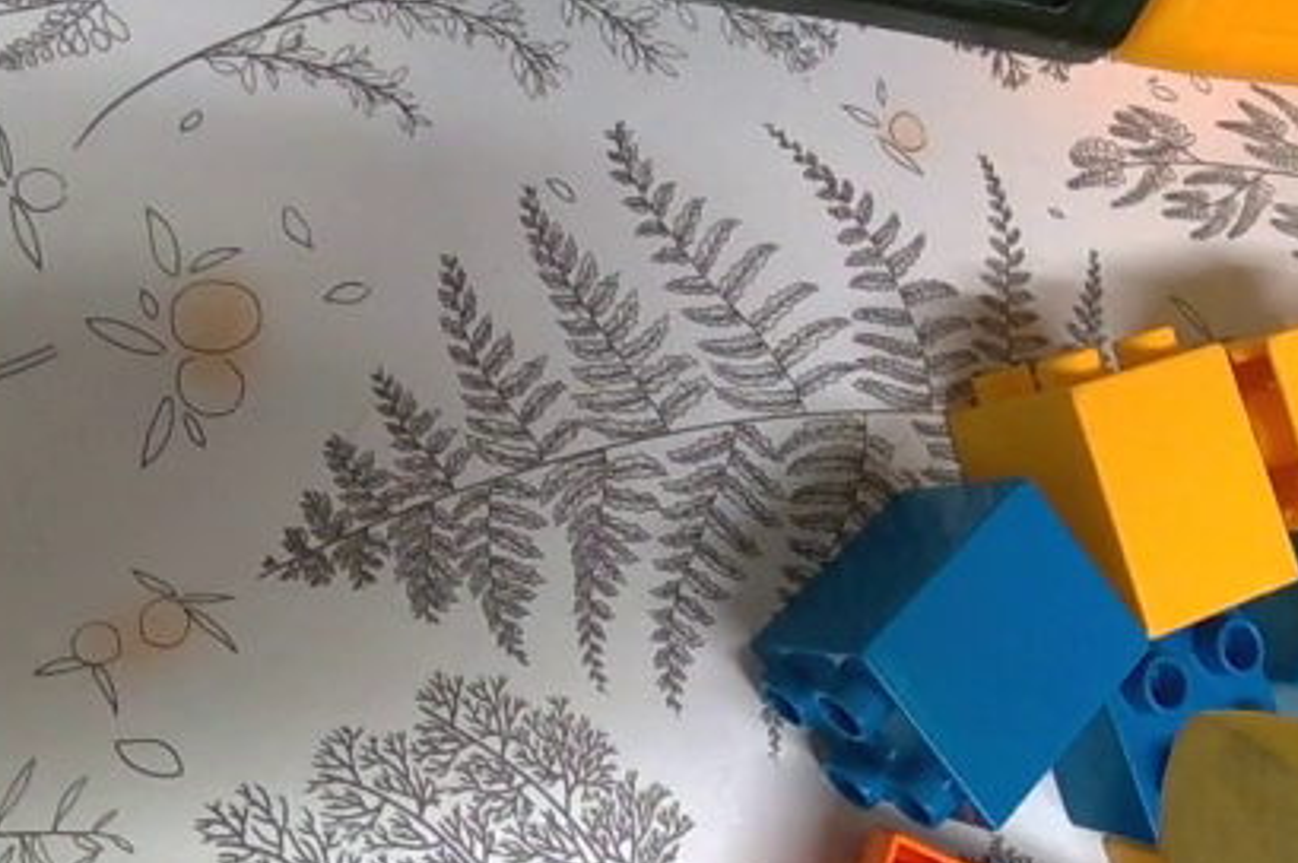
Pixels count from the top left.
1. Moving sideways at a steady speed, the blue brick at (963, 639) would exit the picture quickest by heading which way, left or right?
right
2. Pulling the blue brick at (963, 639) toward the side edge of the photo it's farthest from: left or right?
left
